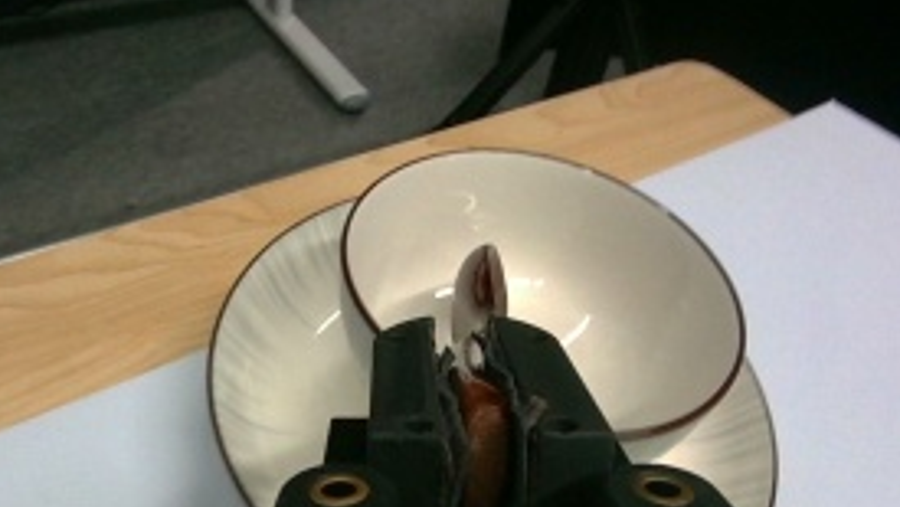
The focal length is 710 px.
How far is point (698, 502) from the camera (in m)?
0.071
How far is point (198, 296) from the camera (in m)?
0.297
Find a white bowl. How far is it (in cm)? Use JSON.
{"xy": [616, 279], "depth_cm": 23.2}
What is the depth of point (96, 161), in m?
1.254
